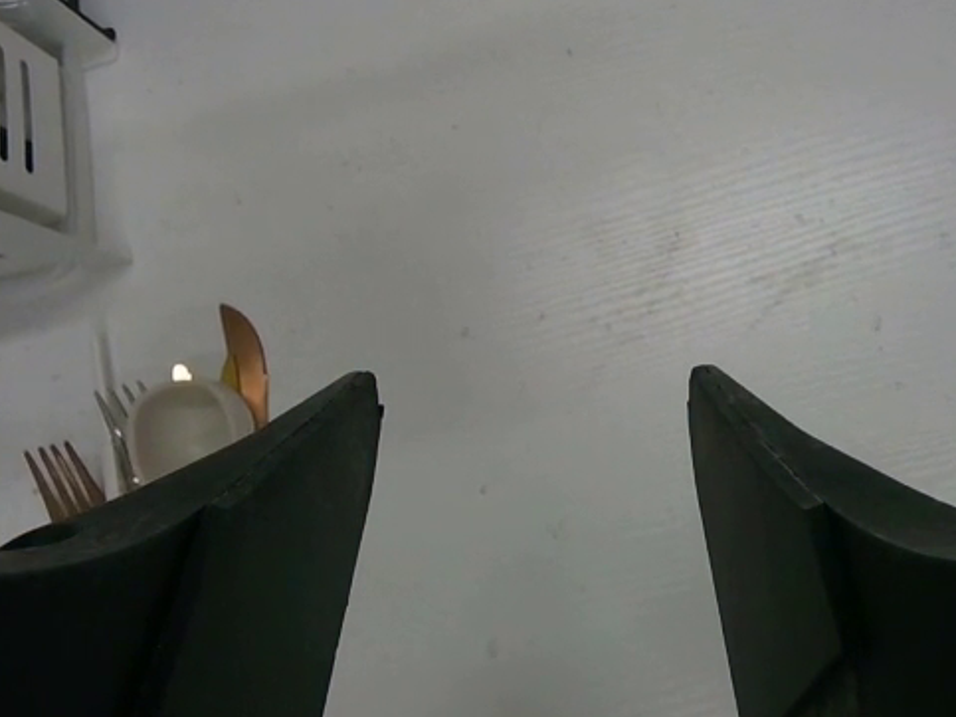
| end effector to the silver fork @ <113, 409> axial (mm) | 93 |
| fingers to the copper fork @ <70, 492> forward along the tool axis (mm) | 63 |
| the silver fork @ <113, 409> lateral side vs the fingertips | left |
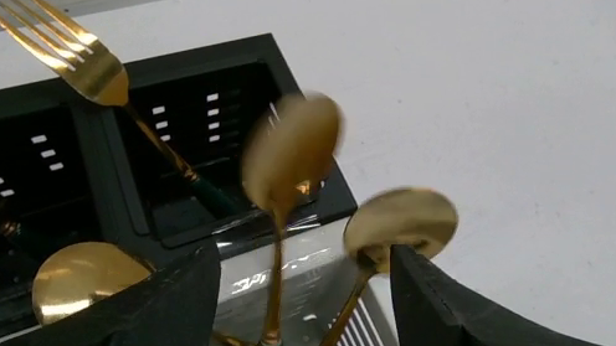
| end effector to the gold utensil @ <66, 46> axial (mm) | 94 |
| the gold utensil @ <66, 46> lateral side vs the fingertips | left |
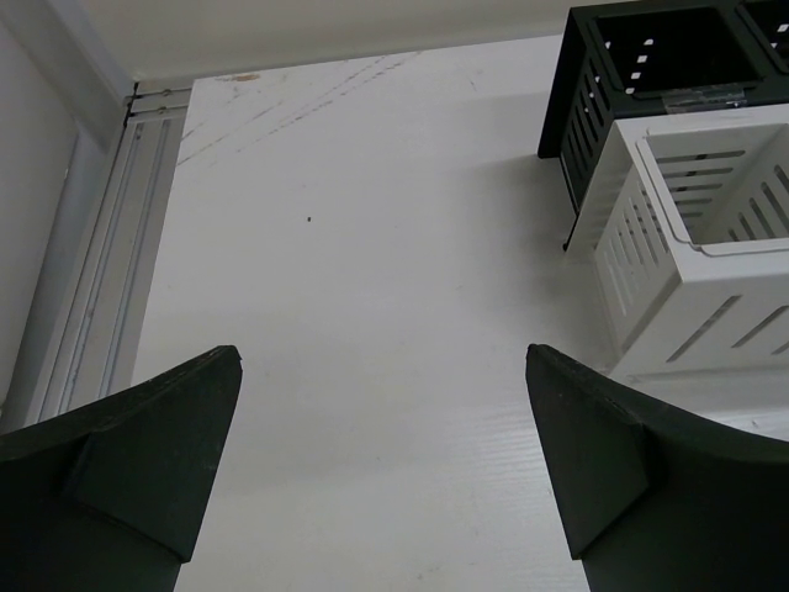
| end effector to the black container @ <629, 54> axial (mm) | 254 |
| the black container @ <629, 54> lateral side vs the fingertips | right |
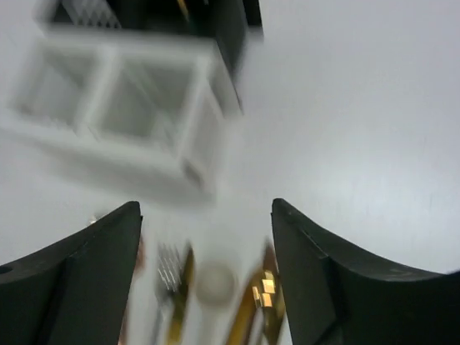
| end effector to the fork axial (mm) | 65 |
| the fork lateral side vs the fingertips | left |
